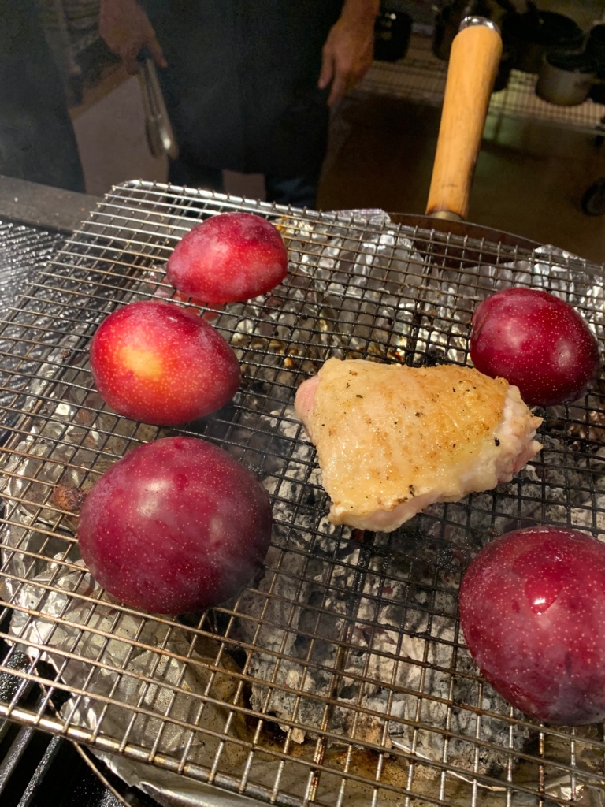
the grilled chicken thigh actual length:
9 centimeters
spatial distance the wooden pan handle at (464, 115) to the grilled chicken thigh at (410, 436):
22 centimeters
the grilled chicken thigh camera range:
28 centimeters
